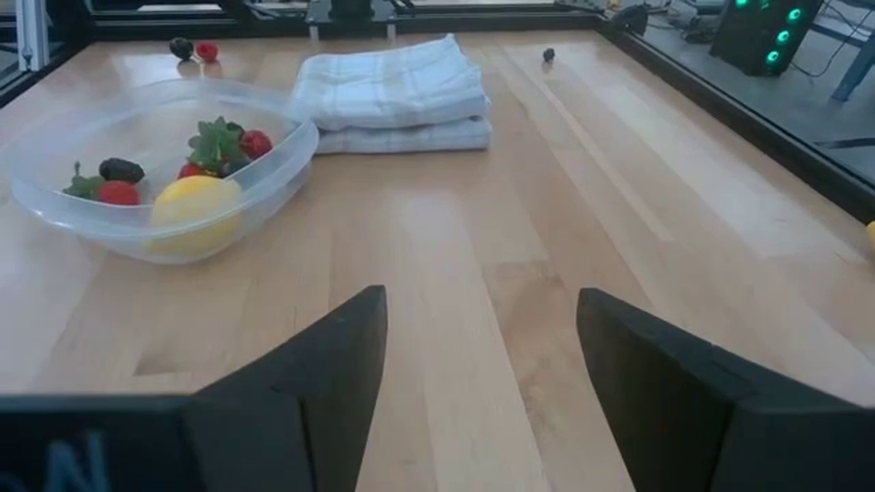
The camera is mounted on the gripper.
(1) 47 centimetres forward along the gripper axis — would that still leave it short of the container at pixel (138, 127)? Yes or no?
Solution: no
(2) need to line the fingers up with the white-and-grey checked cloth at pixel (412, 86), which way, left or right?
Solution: left
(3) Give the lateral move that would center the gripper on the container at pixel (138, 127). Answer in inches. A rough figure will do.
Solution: left 10 inches
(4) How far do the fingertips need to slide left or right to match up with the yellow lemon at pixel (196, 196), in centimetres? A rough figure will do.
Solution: left 14 centimetres
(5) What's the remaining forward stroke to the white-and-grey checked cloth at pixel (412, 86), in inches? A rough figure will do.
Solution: 12 inches
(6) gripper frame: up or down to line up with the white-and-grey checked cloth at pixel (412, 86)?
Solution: up
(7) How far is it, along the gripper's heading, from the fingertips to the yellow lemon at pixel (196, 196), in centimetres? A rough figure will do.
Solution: 14 centimetres
